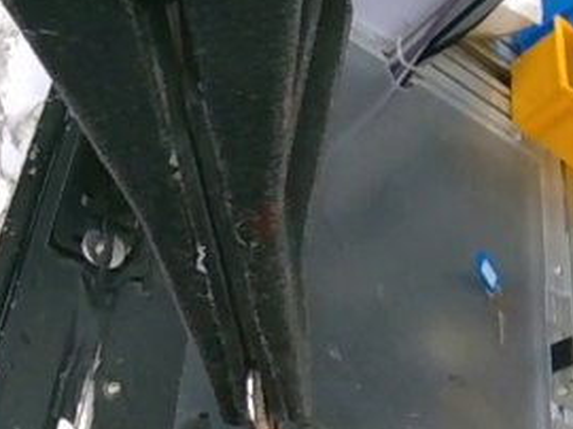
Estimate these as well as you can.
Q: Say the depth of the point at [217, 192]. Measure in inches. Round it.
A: 4 inches
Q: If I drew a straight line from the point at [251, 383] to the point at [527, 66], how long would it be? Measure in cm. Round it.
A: 93 centimetres
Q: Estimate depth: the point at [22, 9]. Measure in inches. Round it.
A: 4 inches
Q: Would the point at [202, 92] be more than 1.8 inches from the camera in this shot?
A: Yes
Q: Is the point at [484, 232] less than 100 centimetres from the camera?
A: Yes
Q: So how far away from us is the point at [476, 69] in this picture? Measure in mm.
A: 981 millimetres
